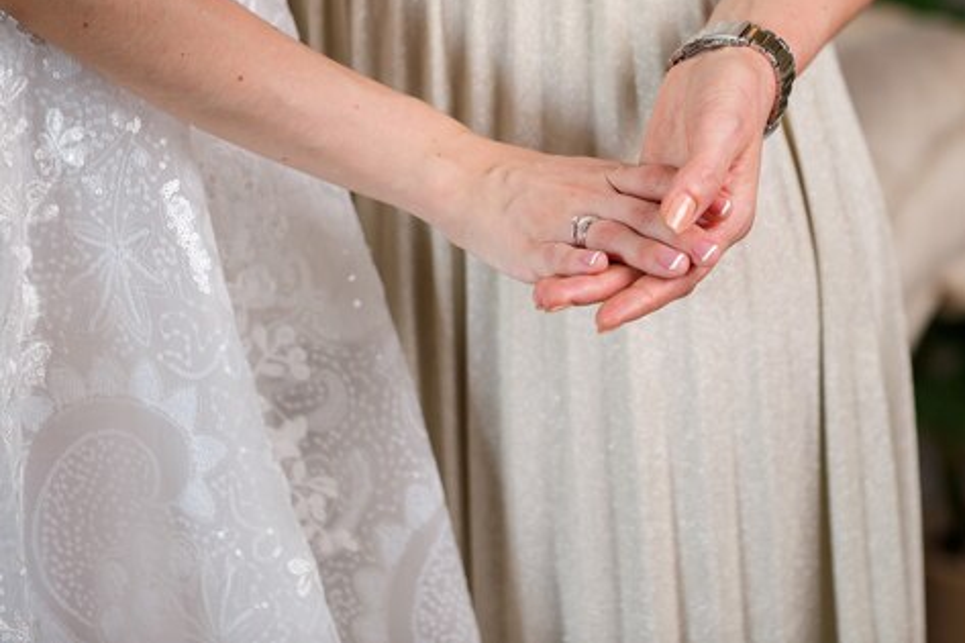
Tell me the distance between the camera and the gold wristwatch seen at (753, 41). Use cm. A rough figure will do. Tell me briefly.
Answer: Maybe 172 centimetres.
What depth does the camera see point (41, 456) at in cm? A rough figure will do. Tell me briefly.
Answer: That's 166 centimetres.
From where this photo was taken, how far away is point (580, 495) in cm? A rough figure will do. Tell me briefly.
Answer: The depth is 178 centimetres.
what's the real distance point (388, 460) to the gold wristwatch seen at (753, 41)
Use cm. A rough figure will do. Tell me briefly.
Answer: Best guess: 33 centimetres.
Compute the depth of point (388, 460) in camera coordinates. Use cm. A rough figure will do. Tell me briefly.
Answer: 174 centimetres from the camera.
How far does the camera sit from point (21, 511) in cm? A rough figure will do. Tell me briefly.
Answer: Around 165 centimetres.
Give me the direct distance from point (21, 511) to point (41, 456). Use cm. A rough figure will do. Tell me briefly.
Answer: Straight line: 3 centimetres.
